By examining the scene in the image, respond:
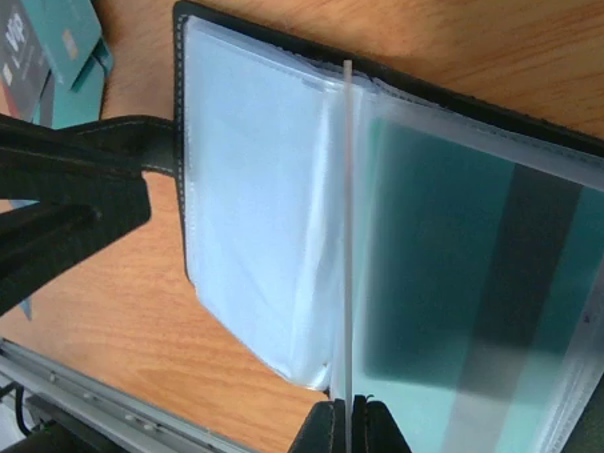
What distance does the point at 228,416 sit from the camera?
0.764 ft

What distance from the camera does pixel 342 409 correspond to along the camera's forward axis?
8.6 centimetres

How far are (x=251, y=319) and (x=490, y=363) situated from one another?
0.266 feet

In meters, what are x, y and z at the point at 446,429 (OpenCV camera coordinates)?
(0.035, 0.050, 0.124)

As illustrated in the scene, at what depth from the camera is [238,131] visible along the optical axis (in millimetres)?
144

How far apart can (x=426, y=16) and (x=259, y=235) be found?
0.074m

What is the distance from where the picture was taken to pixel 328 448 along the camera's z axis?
7.3 centimetres

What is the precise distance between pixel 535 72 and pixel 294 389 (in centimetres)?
13.6

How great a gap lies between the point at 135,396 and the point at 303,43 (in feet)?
0.848

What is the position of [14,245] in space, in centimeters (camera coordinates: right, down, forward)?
(-8.6, 0.6, 16.3)

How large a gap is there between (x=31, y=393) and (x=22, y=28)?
40.0cm

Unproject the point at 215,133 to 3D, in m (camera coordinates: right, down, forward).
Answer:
(-0.024, -0.026, 0.152)

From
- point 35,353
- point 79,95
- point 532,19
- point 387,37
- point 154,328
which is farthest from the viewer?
point 35,353

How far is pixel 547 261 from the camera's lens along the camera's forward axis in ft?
0.304

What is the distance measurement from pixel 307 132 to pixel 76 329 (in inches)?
11.57

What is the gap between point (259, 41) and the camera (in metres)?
0.137

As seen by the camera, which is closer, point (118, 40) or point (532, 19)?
point (532, 19)

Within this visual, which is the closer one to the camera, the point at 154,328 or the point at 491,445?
the point at 491,445

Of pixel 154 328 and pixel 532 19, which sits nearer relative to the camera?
pixel 532 19

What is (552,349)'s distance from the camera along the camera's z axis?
0.098 m

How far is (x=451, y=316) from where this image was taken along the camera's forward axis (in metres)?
0.112

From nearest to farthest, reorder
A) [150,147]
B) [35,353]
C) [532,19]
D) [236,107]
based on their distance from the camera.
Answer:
1. [532,19]
2. [236,107]
3. [150,147]
4. [35,353]

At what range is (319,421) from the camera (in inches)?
3.21
